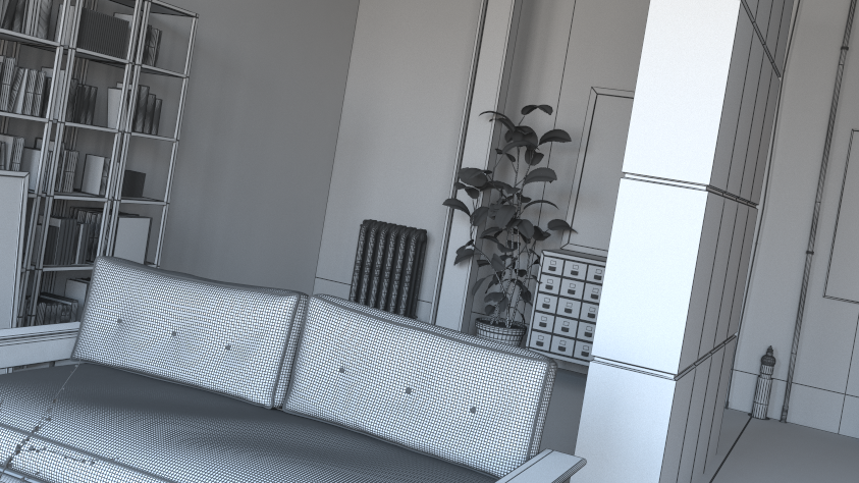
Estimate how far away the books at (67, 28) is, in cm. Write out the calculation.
Opposite edges: (71, 4), (64, 44)
Real span ~ 23.4 cm
Apparent span = sqrt((71 - 64)**2 + (44 - 4)**2) = 41 px
Focal length ~ 900 px
Distance = focal length * real span / apparent span = 900 * 23.4 / 41 = 513.7 cm
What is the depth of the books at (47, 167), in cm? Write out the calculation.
Opposite edges: (51, 140), (44, 192)
Real span ~ 31.1 cm
Apparent span = sqrt((51 - 44)**2 + (192 - 140)**2) = 52 px
Distance = focal length * real span / apparent span = 900 * 31.1 / 52 = 538.3 cm
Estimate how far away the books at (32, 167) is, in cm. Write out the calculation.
Opposite edges: (36, 148), (29, 191)
Real span ~ 25.5 cm
Apparent span = sqrt((36 - 29)**2 + (191 - 148)**2) = 44 px
Distance = focal length * real span / apparent span = 900 * 25.5 / 44 = 521.6 cm
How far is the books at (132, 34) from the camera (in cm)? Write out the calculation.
Opposite edges: (132, 14), (131, 62)
Real span ~ 29.9 cm
Apparent span = sqrt((132 - 131)**2 + (62 - 14)**2) = 48 px
Distance = focal length * real span / apparent span = 900 * 29.9 / 48 = 560.6 cm
